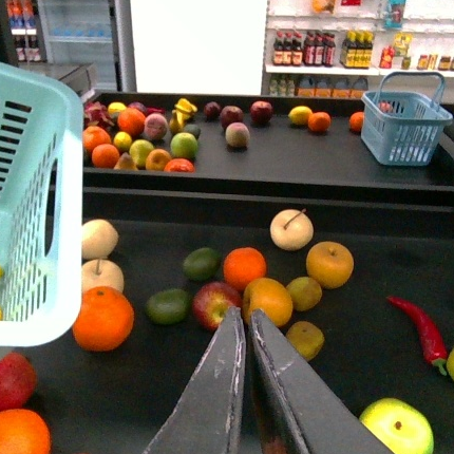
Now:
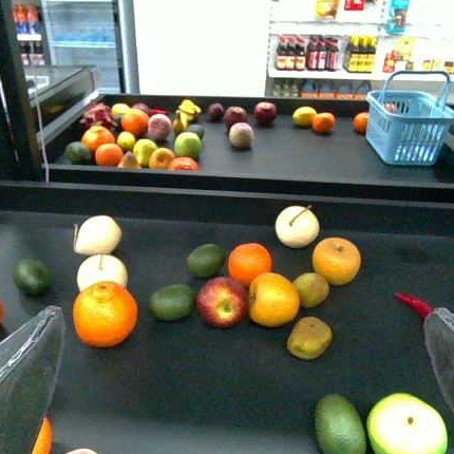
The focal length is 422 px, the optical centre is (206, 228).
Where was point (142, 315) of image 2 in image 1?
[138, 319]
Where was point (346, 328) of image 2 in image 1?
[338, 333]
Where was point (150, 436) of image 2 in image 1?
[147, 440]
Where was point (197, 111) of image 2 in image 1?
[194, 110]
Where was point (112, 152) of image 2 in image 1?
[109, 153]
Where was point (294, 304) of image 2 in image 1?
[287, 309]
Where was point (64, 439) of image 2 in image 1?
[63, 444]
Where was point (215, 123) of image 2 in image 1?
[212, 122]
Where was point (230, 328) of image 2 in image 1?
hidden
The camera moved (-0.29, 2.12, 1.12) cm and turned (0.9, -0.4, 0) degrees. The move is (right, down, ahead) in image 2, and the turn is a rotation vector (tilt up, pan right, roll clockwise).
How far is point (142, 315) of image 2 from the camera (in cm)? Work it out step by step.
Same point in image 1: (138, 319)
Lens distortion: small
Without the rotation = (138, 319) rotated by (-0.9, 0.4, 0) degrees = (141, 326)
Disparity in y = 326 - 315 = 11 px
Pixels from centre = 326 - 228 = 98 px
Depth = (focal length * move down - pixels from centre * move ahead) / disparity = (422 * 2.12 - 98 * 1.12) / 11 = (894.64 - 109.76) / 11 = 784.88 / 11 = 71.4 cm
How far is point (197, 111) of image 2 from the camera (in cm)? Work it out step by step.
Same point in image 1: (194, 110)
Lens distortion: small
Without the rotation = (194, 110) rotated by (-0.9, 0.4, 0) degrees = (197, 117)
Disparity in y = 117 - 111 = 6 px, too small to triangulate
Estimated depth ≈ 184.1 cm
